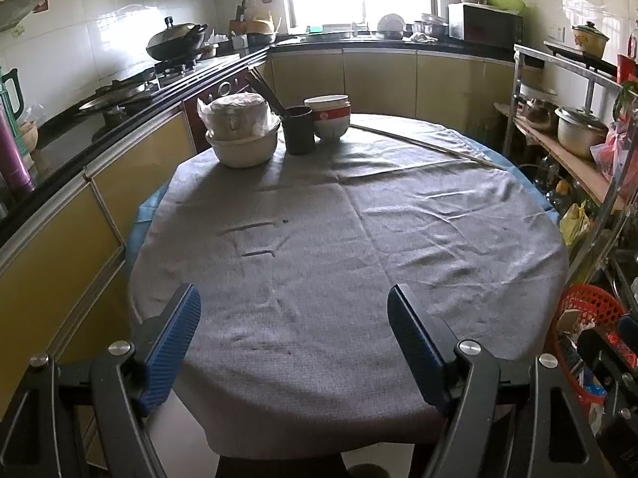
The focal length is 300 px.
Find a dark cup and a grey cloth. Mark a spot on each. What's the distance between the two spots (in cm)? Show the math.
Dark cup: pixel (299, 124), depth ≈ 69.5 cm
Grey cloth: pixel (293, 249), depth ≈ 46.7 cm
Difference in the image plane ≈ 26.6 cm
Depth difference = 69.5 − 46.7 = 22.8 cm
Distance = √(difference in the image plane² + depth difference²) = √(26.6² + 22.8²) = 35.0 cm
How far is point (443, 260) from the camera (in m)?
0.405
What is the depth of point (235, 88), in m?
1.238
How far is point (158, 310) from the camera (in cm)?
38.7
